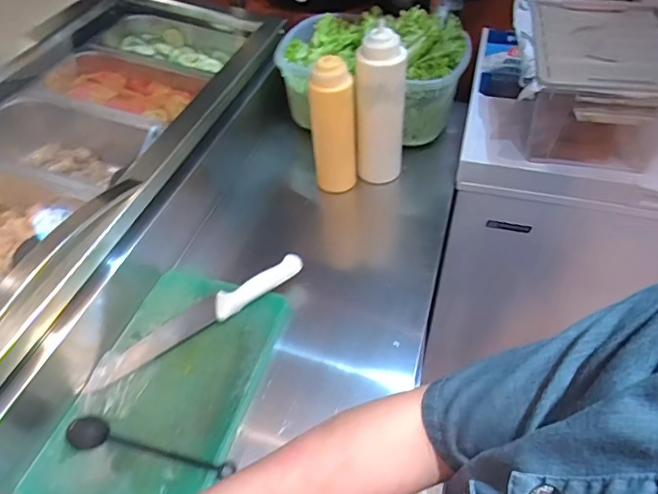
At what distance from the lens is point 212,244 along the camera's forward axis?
1.16 meters

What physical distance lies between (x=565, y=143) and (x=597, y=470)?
687 mm

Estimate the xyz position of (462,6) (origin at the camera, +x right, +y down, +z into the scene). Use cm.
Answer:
(32.0, -57.6, 115.5)

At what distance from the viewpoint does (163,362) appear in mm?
595

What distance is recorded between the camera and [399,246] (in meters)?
1.19

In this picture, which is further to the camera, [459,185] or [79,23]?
[79,23]

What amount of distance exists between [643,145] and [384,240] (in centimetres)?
56.7

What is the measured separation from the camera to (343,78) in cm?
70.5

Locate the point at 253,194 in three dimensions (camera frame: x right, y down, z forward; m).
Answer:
(-0.171, -0.118, 1.090)

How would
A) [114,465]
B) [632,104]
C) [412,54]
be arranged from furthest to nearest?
[412,54] → [632,104] → [114,465]

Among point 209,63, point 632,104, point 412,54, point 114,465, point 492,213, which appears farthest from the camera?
point 209,63

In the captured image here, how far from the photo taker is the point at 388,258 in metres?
1.22

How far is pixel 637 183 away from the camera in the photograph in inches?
30.57

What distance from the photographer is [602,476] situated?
0.20 meters

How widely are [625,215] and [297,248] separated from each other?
0.70m

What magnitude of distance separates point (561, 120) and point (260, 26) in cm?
64.0

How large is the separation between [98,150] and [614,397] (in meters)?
0.86

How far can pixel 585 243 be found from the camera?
2.987 feet

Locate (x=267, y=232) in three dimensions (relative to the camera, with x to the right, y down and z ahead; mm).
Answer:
(-149, -34, 1161)

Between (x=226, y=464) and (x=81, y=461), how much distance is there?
6.39 inches

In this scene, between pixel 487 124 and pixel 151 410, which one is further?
pixel 487 124

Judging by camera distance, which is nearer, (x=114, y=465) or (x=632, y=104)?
(x=114, y=465)

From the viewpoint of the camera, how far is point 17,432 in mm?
605
